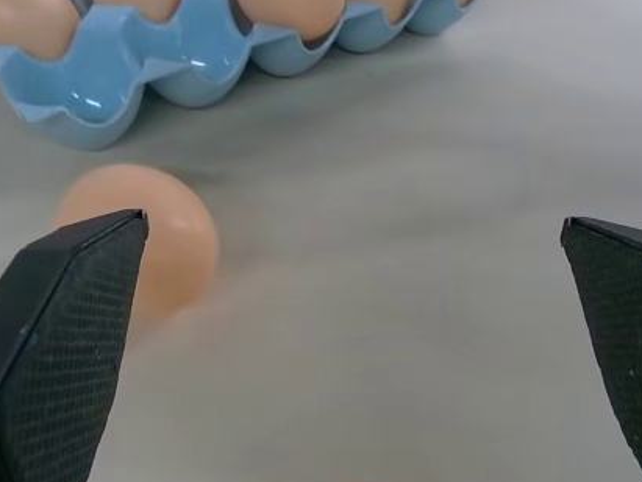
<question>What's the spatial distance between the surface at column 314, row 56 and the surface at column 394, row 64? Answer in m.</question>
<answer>0.046 meters</answer>
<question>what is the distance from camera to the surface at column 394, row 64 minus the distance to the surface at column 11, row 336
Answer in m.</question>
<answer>0.217 meters</answer>
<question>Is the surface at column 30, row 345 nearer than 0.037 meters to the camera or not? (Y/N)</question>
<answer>N</answer>
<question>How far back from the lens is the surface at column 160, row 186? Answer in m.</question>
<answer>0.164 meters</answer>
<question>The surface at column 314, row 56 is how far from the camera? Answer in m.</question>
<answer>0.252 meters</answer>
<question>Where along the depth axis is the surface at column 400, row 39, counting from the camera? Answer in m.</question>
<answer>0.298 meters</answer>
